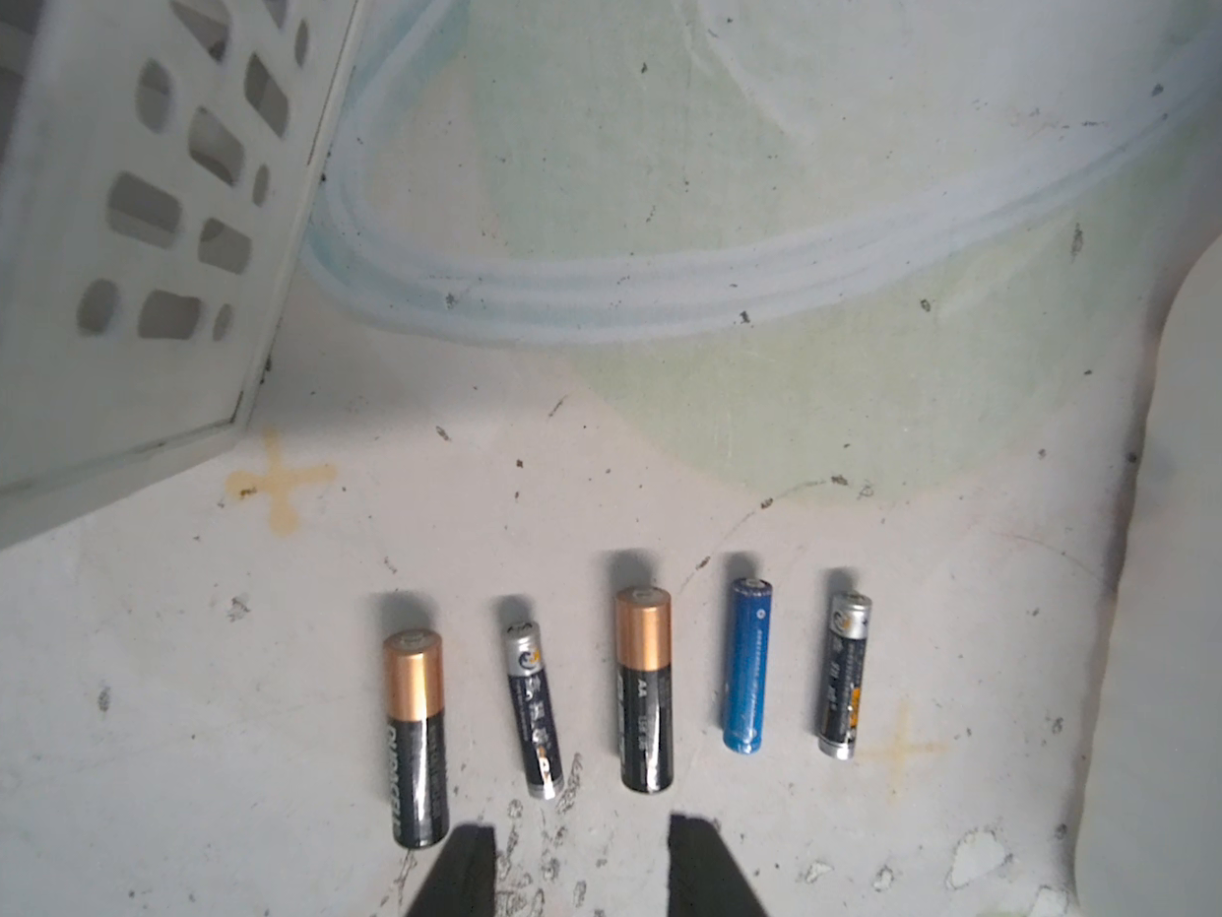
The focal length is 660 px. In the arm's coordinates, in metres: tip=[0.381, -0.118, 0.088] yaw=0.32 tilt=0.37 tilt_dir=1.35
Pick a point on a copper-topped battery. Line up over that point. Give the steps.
Copper-topped battery: pixel (644, 608)
Spot straight below the gripper: (529, 610)
Offset right in the image ≈ 0.027 m
Offset up in the image ≈ 0.002 m
Image right, in the arm's axes = (cos(yaw), sin(yaw)) = (cos(0.32), sin(0.32)) = (0.949, 0.315)
Image up, in the arm's axes = (-sin(yaw), cos(yaw)) = (-0.315, 0.949)
Move = offset right · image right + offset up · image up = 0.027 · (0.949, 0.315) + 0.002 · (-0.315, 0.949) = (0.025, 0.010) m
Goal = tip + move = (0.381, -0.118) + (0.025, 0.010) = (0.406, -0.108) m
Length of the move = √(0.025² + 0.010²) = 0.027 m
Lined up already (within 0.02 m)? 0.027 ≥ 0.02, so no
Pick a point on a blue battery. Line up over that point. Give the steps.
Blue battery: pixel (749, 592)
Spot straight below the gripper: (529, 610)
Offset right in the image ≈ 0.056 m
Offset up in the image ≈ 0.003 m
Image right, in the arm's axes = (cos(yaw), sin(yaw)) = (cos(0.32), sin(0.32)) = (0.949, 0.315)
Image up, in the arm's axes = (-sin(yaw), cos(yaw)) = (-0.315, 0.949)
Move = offset right · image right + offset up · image up = 0.056 · (0.949, 0.315) + 0.003 · (-0.315, 0.949) = (0.052, 0.020) m
Goal = tip + move = (0.381, -0.118) + (0.052, 0.020) = (0.433, -0.098) m
Length of the move = √(0.052² + 0.020²) = 0.056 m
Lined up already (within 0.02 m)? 0.056 ≥ 0.02, so no
